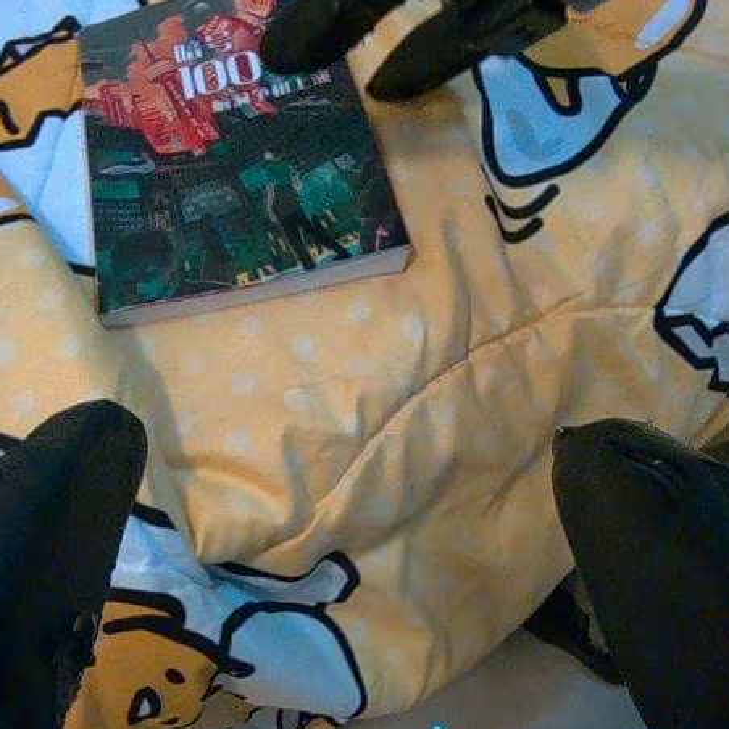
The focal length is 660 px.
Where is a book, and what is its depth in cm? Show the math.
Location: (242, 191)
Edges: (89, 175), (367, 118)
Apparent span = √((367 − 89)² + (175 − 118)²) = 284 px
Real span ≈ 14.0 cm
Distance from the camera = focal length × real span ÷ apparent span = 660 × 14.0 ÷ 284 = 32.5 cm
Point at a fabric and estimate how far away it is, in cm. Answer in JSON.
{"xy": [342, 531], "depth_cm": 28.2}
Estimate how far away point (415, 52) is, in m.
0.300
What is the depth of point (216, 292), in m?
0.289
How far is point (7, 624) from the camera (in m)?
0.062
